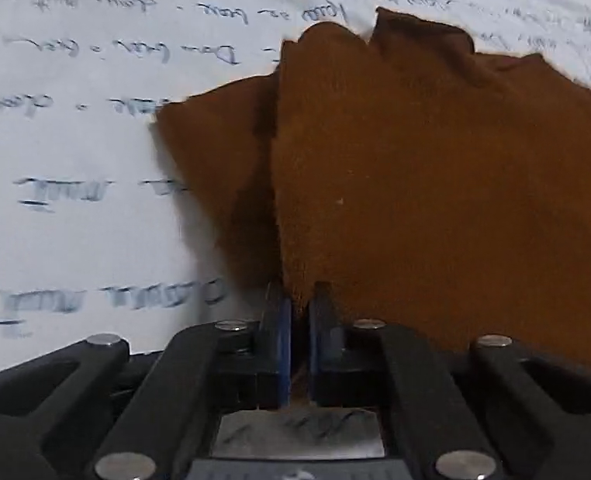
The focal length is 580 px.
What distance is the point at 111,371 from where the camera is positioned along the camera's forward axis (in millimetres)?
87

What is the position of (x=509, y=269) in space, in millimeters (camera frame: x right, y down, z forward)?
(96, 15, 251)

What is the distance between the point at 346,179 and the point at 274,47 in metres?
0.166

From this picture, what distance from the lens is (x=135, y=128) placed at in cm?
29.7

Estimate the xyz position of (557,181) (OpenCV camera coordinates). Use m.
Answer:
(0.145, -0.029, 0.298)

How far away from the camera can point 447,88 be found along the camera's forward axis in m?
0.357

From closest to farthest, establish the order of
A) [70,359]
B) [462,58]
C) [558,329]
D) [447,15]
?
[70,359] → [558,329] → [462,58] → [447,15]

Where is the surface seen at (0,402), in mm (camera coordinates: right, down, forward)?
(-44, 26, 78)

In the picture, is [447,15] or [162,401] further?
[447,15]

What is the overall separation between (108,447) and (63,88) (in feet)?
0.939

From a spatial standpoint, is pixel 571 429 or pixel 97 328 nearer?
pixel 571 429

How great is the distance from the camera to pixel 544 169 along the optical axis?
0.303m

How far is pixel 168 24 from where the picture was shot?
0.379 metres

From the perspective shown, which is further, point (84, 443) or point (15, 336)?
point (15, 336)

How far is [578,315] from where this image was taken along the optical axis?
241 millimetres

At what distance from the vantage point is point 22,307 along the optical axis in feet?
0.679

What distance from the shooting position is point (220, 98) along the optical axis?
0.316 meters

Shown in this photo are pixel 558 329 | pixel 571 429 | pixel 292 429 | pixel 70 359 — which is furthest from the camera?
pixel 558 329

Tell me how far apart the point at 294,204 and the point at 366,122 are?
0.269 ft

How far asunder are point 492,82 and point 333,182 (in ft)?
0.631

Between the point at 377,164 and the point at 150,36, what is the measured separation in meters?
0.193

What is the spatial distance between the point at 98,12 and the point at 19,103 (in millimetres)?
121

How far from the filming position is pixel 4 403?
3.07 inches
